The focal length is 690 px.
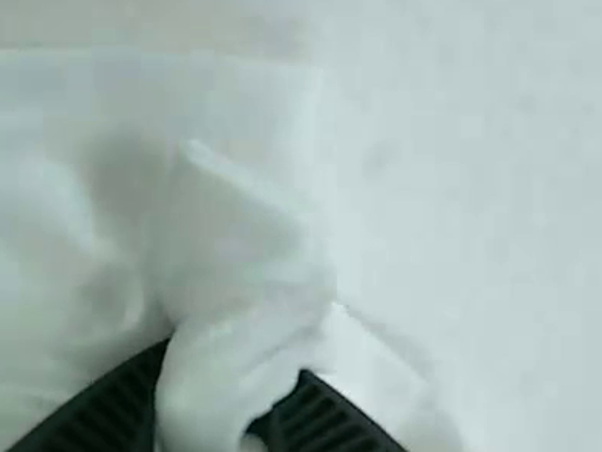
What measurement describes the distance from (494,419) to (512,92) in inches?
2.61

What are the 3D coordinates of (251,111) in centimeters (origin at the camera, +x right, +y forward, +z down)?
(-0.9, 12.1, -2.0)

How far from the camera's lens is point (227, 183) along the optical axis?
11.9 cm

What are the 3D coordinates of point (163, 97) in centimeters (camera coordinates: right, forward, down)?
(-2.4, 11.8, -2.2)

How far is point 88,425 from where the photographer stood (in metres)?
0.102

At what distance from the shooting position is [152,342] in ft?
0.418

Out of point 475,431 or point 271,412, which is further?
point 475,431

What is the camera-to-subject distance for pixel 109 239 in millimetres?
124

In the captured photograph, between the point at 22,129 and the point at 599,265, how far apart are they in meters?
0.109

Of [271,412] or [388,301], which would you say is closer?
[271,412]

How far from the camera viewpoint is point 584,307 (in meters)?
0.139

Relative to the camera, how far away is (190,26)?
0.118 m

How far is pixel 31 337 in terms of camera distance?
0.126 metres

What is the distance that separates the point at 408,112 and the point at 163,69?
0.143 feet

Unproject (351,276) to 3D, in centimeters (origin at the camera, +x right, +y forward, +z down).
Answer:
(1.0, 13.3, 1.0)

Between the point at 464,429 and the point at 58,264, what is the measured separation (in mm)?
89

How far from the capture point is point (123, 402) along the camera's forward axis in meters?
0.109

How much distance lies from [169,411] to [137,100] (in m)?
0.053

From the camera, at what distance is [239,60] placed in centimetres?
12.0

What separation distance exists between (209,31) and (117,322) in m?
0.055
